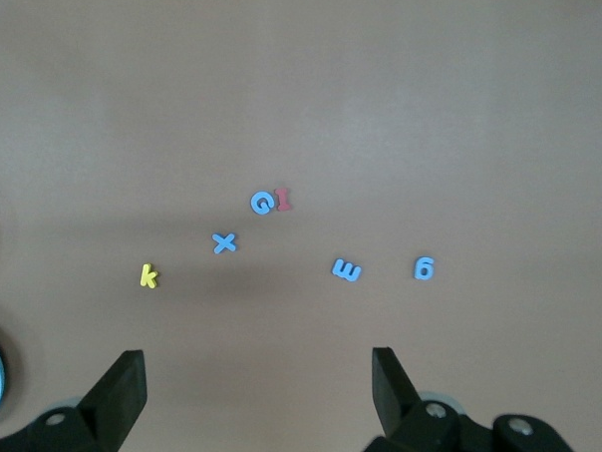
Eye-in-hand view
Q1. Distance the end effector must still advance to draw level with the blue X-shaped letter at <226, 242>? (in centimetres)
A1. 39.3

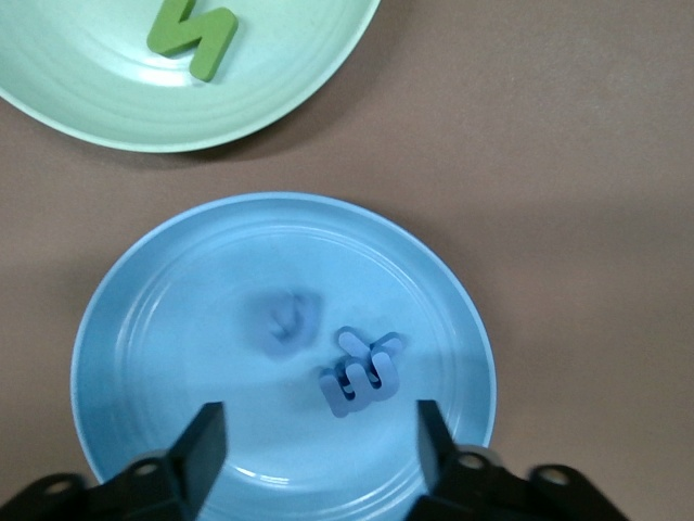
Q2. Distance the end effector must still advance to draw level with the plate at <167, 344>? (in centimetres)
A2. 5.4

